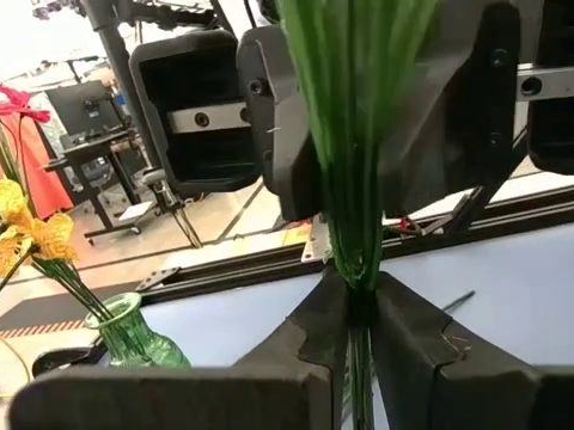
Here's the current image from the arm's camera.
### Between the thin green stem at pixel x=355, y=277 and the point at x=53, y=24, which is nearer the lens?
thin green stem at pixel x=355, y=277

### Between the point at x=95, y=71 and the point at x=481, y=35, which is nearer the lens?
point at x=481, y=35

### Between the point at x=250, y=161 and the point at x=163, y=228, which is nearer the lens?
point at x=250, y=161

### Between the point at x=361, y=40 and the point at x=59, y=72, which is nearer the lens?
point at x=361, y=40

